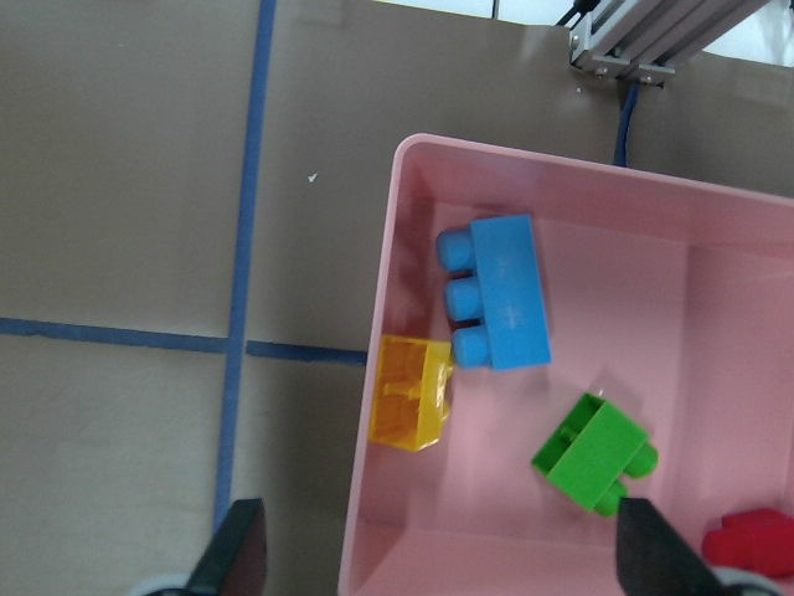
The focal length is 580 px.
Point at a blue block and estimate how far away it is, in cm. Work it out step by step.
Location: (500, 297)
Opposite edges: (481, 219), (505, 368)
Size in pixels = sqrt((505 - 481)^2 + (368 - 219)^2) = 151 px
Real size ≈ 9.2 cm
Distance = focal length * real size / size in pixels = 580 * 9.2 / 151 = 35.3 cm
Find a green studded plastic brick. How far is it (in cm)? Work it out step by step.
Location: (597, 446)
Opposite edges: (568, 495), (629, 418)
Size in pixels = sqrt((629 - 568)^2 + (495 - 418)^2) = 98 px
Real size ≈ 6.1 cm
Distance = focal length * real size / size in pixels = 580 * 6.1 / 98 = 36.1 cm
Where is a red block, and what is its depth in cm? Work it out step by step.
Location: (753, 540)
Opposite edges: (748, 512), (748, 569)
Size in pixels = 569 - 512 = 57 px
Real size ≈ 3.8 cm
Distance = focal length * real size / size in pixels = 580 * 3.8 / 57 = 38.7 cm
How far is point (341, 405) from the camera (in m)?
0.377
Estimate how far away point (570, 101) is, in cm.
39.3
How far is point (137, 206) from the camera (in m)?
0.366
